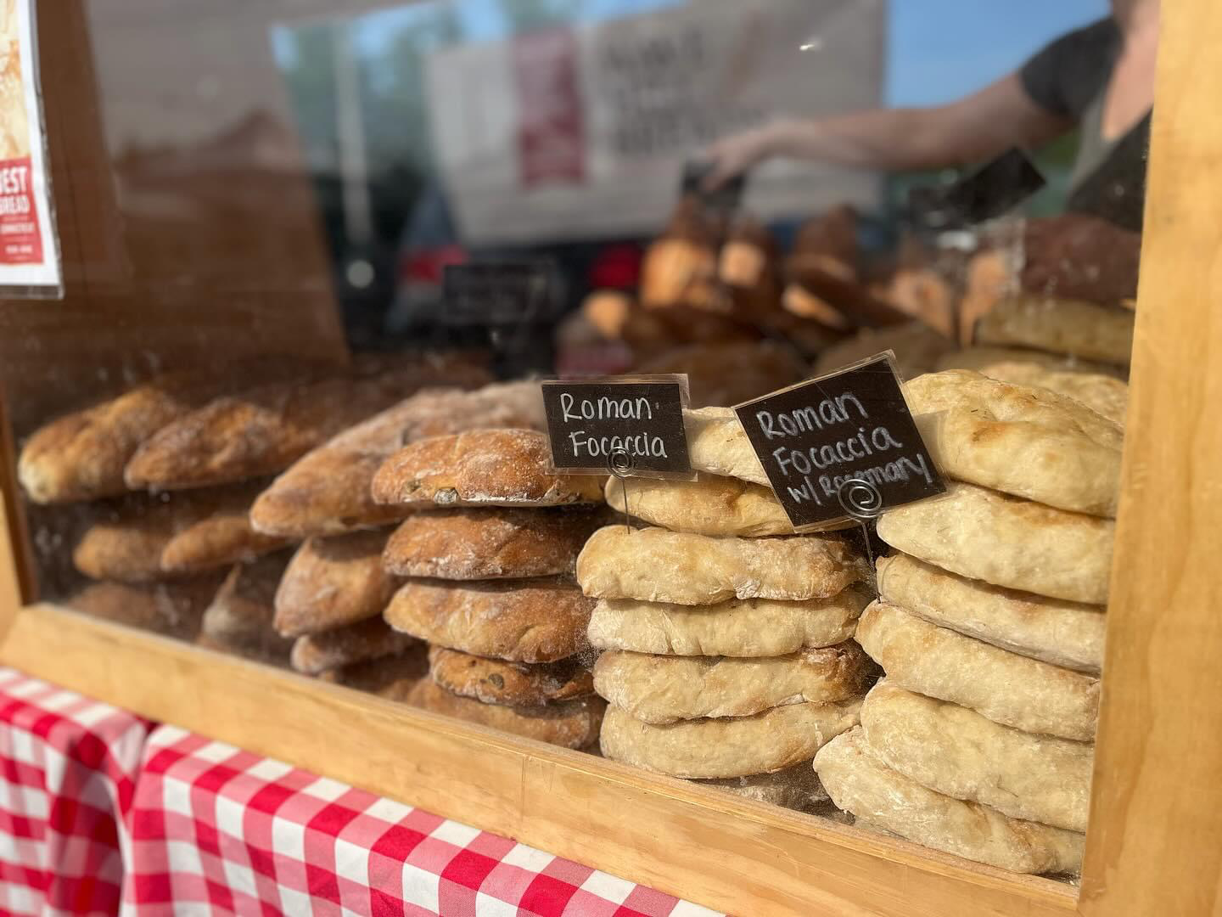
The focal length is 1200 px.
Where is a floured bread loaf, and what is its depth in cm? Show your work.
Position in the image: (275, 425)
Edge pixels: (124, 475), (480, 369)
Apparent size = sqrt((480 - 124)**2 + (475 - 369)**2) = 371 px
True size ~ 32.3 cm
Depth = focal length * true size / apparent size = 1200 * 32.3 / 371 = 104.5 cm
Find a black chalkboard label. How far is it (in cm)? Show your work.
Position in the image: (840, 444)
Edge pixels: (744, 430), (933, 461)
Apparent size = sqrt((933 - 744)**2 + (461 - 430)**2) = 192 px
True size ~ 11.1 cm
Depth = focal length * true size / apparent size = 1200 * 11.1 / 192 = 69.4 cm
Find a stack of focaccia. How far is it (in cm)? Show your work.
Position in the image: (988, 631)
Edge pixels: (958, 851), (1021, 389)
Apparent size = sqrt((1021 - 958)**2 + (851 - 389)**2) = 466 px
True size ~ 26.7 cm
Depth = focal length * true size / apparent size = 1200 * 26.7 / 466 = 68.8 cm
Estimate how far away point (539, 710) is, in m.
0.848
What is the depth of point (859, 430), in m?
0.694
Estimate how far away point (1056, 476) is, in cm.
65.1
